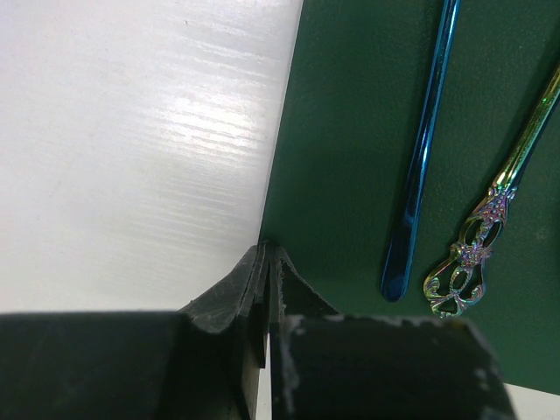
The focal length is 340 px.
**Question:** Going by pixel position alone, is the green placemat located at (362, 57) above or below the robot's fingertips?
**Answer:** Above.

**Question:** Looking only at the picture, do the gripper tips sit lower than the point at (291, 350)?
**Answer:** No.

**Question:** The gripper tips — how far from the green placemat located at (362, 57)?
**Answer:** 83 millimeters.

